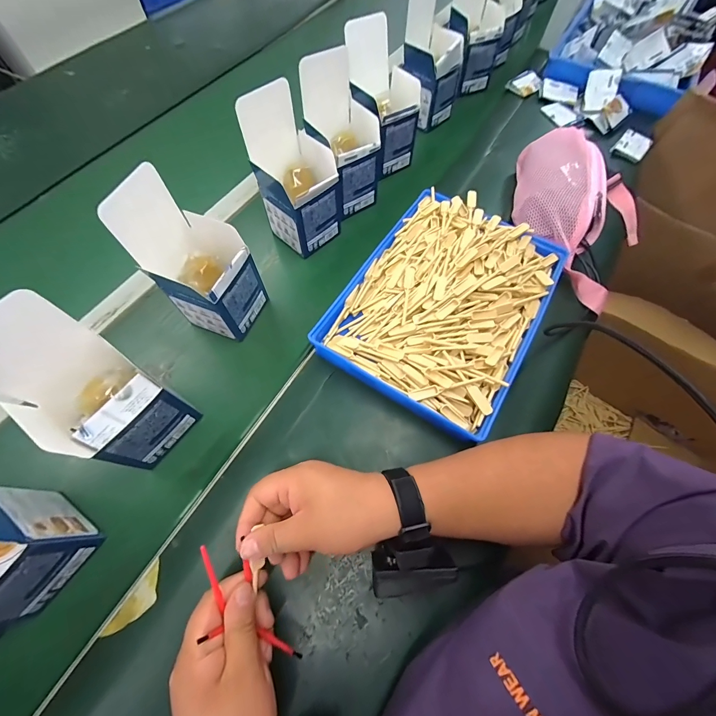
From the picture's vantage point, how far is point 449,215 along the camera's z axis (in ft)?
1.53

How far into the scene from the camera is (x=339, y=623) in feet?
1.02

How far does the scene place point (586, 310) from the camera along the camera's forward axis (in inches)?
17.98

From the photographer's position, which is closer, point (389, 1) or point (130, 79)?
point (130, 79)

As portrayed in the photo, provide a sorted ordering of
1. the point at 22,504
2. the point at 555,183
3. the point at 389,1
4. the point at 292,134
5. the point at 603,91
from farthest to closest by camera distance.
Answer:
1. the point at 389,1
2. the point at 603,91
3. the point at 555,183
4. the point at 292,134
5. the point at 22,504

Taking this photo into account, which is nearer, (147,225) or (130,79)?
(147,225)

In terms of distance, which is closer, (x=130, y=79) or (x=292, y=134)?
(x=292, y=134)

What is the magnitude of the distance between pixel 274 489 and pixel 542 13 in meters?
1.32

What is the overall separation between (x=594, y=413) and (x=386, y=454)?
75.4 cm

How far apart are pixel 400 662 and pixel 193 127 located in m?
1.01

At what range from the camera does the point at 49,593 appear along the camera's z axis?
306 mm

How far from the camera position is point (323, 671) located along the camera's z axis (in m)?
0.29

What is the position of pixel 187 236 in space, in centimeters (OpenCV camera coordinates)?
(-20.1, -14.3, 38.2)

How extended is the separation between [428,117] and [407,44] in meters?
0.11

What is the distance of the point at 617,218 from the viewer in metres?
0.55

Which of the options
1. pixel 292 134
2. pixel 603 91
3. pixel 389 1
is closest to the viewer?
pixel 292 134

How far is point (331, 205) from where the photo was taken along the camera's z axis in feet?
1.53

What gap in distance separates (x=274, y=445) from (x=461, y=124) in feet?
2.33

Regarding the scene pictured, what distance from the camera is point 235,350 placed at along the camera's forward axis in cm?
44.0

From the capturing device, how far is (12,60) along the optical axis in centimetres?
131.4

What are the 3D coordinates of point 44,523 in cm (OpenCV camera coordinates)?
(-28.1, 14.9, 28.9)

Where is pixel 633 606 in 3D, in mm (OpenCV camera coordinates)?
(169, 152, 198)

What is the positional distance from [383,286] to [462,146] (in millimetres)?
418
